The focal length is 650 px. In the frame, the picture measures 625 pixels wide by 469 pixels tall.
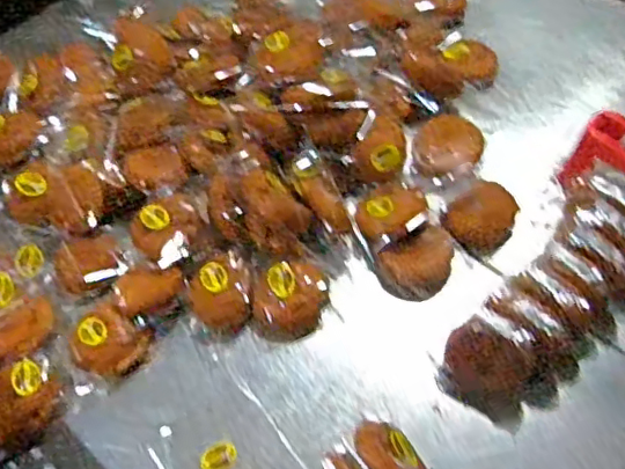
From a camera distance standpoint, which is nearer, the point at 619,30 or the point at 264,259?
the point at 264,259

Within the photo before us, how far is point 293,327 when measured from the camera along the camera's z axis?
2.595 feet

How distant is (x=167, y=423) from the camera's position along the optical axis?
2.473 feet

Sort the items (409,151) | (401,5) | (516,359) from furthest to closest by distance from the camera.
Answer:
1. (401,5)
2. (409,151)
3. (516,359)

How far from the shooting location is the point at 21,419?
75.9cm

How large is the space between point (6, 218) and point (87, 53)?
29.1 centimetres

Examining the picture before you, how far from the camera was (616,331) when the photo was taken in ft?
2.553

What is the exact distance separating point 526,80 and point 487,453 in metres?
0.580

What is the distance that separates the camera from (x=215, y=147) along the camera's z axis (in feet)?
2.838

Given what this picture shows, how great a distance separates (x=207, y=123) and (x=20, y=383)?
39.6 centimetres

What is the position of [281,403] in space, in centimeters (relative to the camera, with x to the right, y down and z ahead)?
(-3.5, 19.4, 75.4)

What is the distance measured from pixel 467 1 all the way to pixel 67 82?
660mm

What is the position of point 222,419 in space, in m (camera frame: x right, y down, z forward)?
(-0.103, 0.212, 0.751)

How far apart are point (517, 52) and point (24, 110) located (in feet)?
2.530

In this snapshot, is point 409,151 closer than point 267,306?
No

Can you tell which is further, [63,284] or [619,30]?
[619,30]

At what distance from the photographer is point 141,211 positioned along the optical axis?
32.27 inches

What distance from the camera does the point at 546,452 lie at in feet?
2.319

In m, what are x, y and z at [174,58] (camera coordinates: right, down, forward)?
(-0.204, -0.259, 0.955)

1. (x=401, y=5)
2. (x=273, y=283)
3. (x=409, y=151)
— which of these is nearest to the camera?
(x=273, y=283)

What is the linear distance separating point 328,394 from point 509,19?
0.693m

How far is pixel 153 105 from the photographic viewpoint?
91.8 centimetres

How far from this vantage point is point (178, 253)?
0.774m
